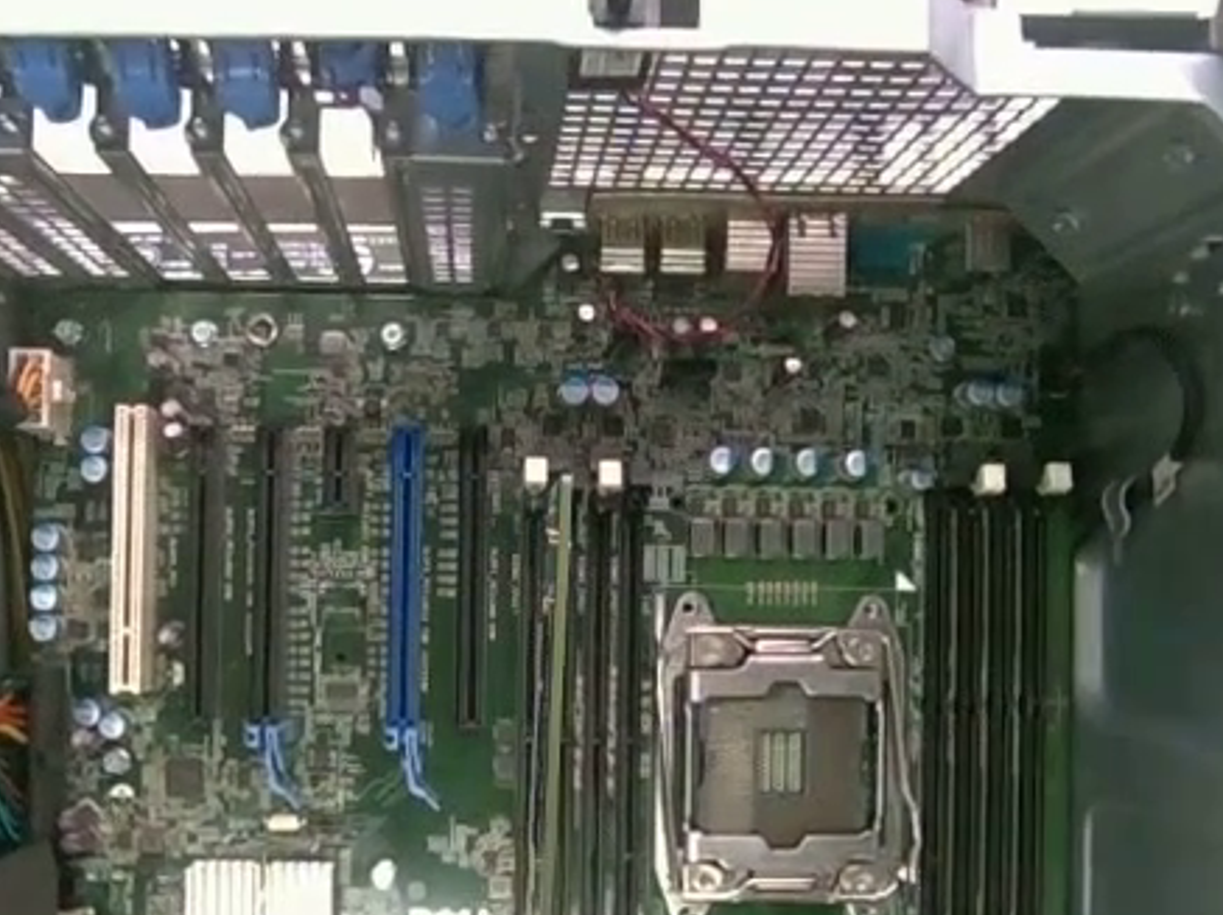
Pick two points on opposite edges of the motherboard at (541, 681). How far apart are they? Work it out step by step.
True size ≈ 30.6 cm
Endpoints: (71, 681), (1067, 681)
Size in the image = 1067 - 71 = 996 px
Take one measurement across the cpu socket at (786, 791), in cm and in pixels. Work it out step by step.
True size ≈ 8.3 cm
Endpoints: (786, 628), (786, 902)
Size in the image = 902 - 628 = 274 px
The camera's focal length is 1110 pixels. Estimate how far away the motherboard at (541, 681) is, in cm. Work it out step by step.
Depth = focal length * true size / size in the image = 1110 * 30.6 / 996 = 34.1 cm
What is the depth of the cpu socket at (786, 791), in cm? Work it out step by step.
Depth = focal length * true size / size in the image = 1110 * 8.3 / 274 = 33.6 cm
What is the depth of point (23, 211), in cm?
27.0
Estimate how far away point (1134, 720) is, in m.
0.31
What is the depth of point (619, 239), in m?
0.32
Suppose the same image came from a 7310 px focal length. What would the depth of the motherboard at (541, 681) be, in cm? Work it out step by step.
Depth = focal length * true size / size in the image = 7310 * 30.6 / 996 = 224.6 cm
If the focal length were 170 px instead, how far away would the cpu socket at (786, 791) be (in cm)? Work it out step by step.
Depth = focal length * true size / size in the image = 170 * 8.3 / 274 = 5.1 cm
